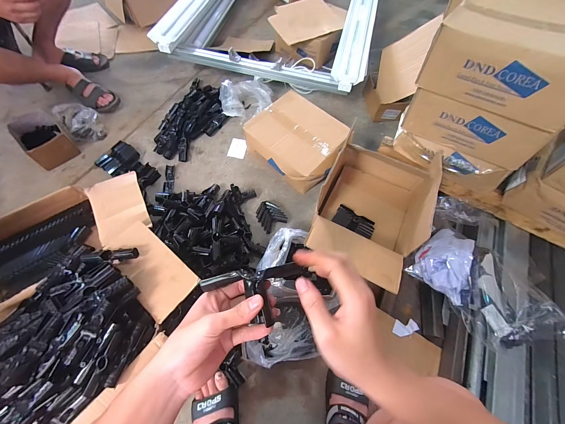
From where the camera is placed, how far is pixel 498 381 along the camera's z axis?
63.5 cm

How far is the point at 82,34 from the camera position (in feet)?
4.149

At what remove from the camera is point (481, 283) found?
0.698 meters

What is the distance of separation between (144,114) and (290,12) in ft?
2.805

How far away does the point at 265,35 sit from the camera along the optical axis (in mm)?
1364

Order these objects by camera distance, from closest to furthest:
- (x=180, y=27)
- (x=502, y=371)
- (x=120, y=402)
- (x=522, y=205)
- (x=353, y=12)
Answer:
(x=120, y=402), (x=502, y=371), (x=522, y=205), (x=180, y=27), (x=353, y=12)

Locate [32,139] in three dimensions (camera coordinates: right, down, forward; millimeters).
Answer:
(-962, -277, 974)

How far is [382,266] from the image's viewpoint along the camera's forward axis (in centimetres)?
66.8

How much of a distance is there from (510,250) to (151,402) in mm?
1003

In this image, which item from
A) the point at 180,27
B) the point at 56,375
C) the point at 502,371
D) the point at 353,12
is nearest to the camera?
the point at 56,375

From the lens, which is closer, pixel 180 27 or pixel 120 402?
pixel 120 402

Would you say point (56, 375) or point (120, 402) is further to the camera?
point (56, 375)

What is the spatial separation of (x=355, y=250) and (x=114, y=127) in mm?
1065

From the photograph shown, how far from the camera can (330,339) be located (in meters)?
0.255

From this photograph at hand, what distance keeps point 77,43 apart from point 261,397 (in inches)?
66.77

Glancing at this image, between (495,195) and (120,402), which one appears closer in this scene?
(120,402)

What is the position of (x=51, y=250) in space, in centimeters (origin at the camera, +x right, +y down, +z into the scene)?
(-70.2, 11.6, 77.0)

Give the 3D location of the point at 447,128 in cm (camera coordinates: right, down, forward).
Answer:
(43.3, -22.1, 66.6)

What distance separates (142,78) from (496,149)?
4.633 feet

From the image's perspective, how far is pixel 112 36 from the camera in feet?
4.253

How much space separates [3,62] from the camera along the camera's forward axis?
83.4 centimetres

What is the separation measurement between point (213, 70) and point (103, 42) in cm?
57.6

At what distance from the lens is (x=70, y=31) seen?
1.249m
